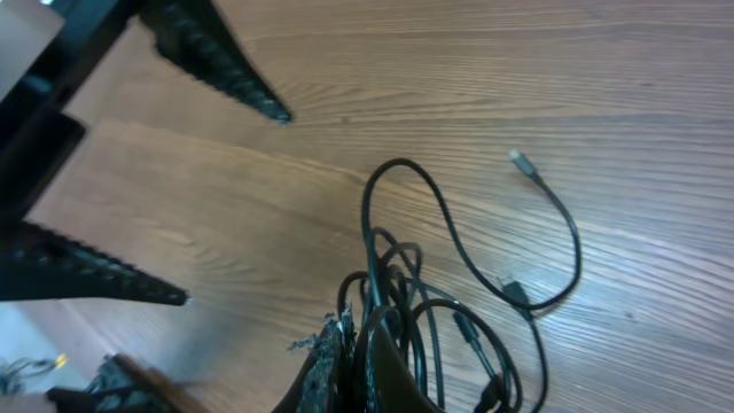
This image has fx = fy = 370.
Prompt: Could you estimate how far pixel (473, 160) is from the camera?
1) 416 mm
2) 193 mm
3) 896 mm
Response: 1)

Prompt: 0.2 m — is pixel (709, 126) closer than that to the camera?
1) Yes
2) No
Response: 2)

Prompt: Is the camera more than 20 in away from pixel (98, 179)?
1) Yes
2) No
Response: 1)

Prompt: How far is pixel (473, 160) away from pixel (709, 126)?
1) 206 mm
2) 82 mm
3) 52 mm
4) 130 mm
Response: 1)

